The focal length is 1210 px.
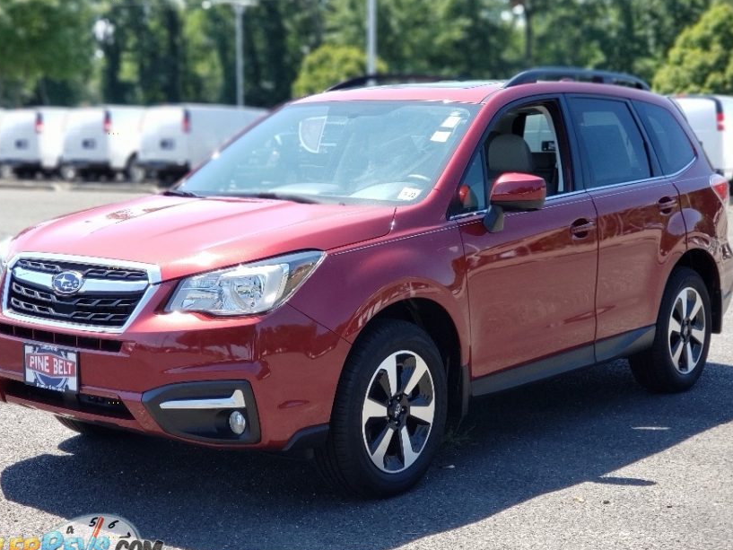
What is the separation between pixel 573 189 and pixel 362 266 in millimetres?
1797

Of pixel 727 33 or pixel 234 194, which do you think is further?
pixel 727 33

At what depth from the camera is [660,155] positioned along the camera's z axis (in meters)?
7.15

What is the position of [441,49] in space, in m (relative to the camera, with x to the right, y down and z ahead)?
(4.06, -12.14, 65.22)

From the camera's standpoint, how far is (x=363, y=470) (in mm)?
4960

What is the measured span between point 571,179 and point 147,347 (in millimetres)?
2691

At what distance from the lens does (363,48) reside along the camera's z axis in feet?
208

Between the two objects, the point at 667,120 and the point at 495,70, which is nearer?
the point at 667,120

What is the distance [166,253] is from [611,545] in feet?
6.77

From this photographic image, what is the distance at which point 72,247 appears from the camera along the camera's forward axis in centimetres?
499

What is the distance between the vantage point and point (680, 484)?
539 centimetres

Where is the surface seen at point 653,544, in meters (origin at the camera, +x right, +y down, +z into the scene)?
(1.09, 1.02, 4.60)

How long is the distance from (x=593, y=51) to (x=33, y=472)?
58734 mm

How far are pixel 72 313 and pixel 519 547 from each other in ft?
6.47

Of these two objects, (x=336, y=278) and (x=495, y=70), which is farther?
(x=495, y=70)

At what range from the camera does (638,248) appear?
6.65 meters

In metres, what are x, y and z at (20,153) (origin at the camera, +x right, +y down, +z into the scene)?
(-8.74, -3.06, 30.49)

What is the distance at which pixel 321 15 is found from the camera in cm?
7650

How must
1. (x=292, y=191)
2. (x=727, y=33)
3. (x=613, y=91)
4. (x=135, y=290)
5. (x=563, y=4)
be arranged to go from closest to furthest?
(x=135, y=290) → (x=292, y=191) → (x=613, y=91) → (x=727, y=33) → (x=563, y=4)

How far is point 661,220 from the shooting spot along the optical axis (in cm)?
687

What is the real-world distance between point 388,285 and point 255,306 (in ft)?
2.06

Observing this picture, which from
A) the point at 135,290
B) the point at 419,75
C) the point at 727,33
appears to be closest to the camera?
the point at 135,290

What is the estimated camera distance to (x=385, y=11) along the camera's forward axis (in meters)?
62.6
